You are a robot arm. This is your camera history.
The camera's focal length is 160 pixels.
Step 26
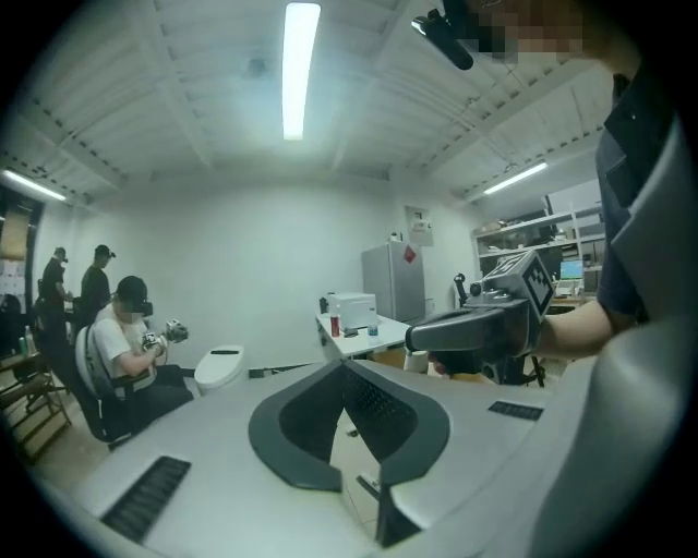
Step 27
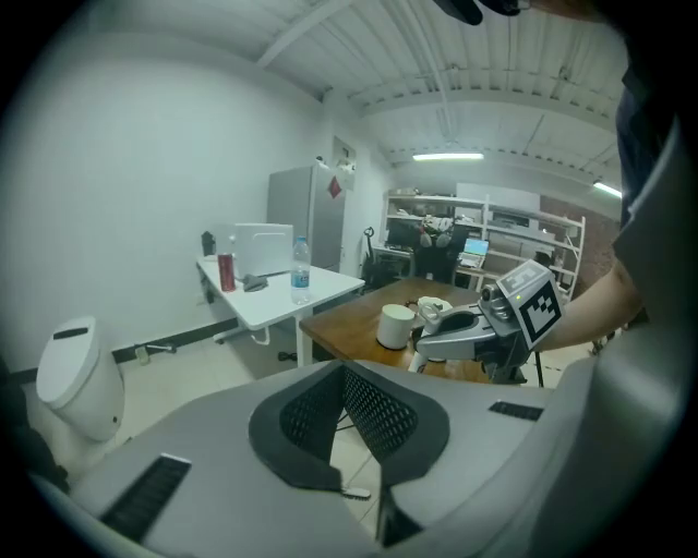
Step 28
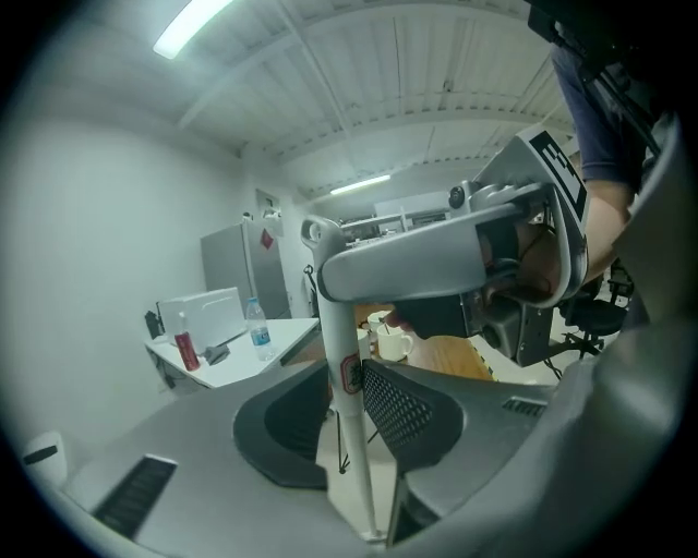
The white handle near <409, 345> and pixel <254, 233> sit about 4 feet from each other.
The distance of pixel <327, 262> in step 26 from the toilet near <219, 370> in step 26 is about 5 feet.
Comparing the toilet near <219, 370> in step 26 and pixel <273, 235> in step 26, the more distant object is pixel <273, 235> in step 26.
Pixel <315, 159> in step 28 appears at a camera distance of 8 feet.
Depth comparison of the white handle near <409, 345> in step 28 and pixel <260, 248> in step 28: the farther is pixel <260, 248> in step 28.
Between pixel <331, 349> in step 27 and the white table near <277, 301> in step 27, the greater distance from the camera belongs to the white table near <277, 301> in step 27.
